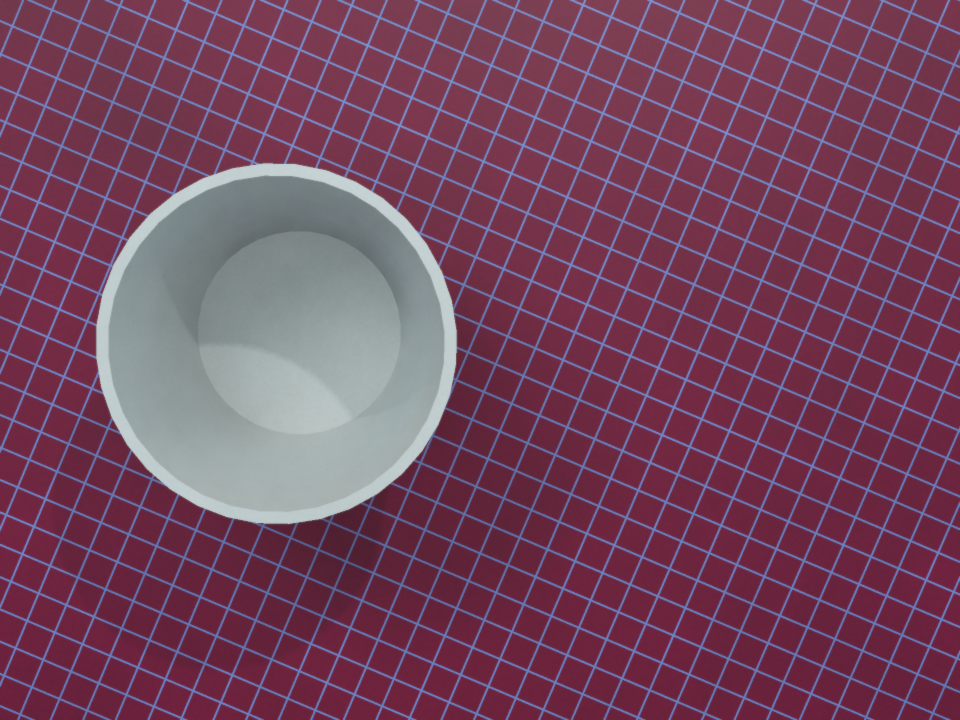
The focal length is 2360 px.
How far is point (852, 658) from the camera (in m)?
0.671
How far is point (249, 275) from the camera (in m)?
0.662
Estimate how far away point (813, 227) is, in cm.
66.5
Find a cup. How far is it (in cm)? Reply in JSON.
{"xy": [276, 343], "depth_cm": 66.3}
